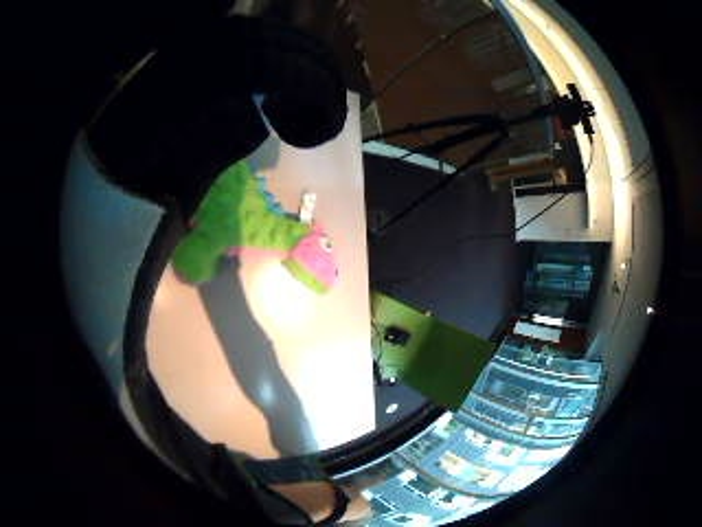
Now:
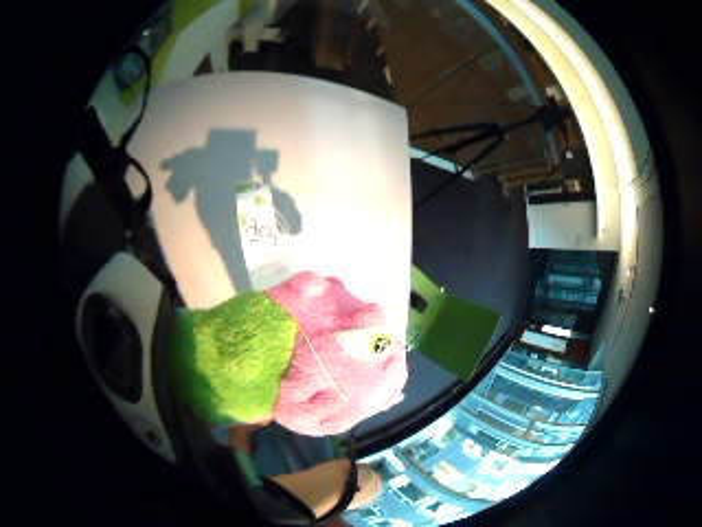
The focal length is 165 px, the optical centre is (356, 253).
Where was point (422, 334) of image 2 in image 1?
[404, 368]
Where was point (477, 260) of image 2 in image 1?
[464, 263]
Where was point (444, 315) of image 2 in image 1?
[429, 343]
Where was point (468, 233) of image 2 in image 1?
[454, 236]
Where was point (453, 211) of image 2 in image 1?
[437, 214]
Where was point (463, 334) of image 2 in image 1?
[451, 367]
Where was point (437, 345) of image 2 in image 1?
[421, 379]
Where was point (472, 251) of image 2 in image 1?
[459, 254]
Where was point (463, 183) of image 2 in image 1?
[448, 181]
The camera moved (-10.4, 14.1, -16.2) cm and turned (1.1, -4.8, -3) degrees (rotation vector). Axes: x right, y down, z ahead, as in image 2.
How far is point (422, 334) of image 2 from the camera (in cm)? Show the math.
Same point in image 1: (404, 368)
Lens distortion: too large to triangulate
Estimated depth ≈ 88.0 cm
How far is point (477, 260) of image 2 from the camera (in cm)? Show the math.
Same point in image 1: (464, 263)
Lens distortion: too large to triangulate
Estimated depth ≈ 186.6 cm
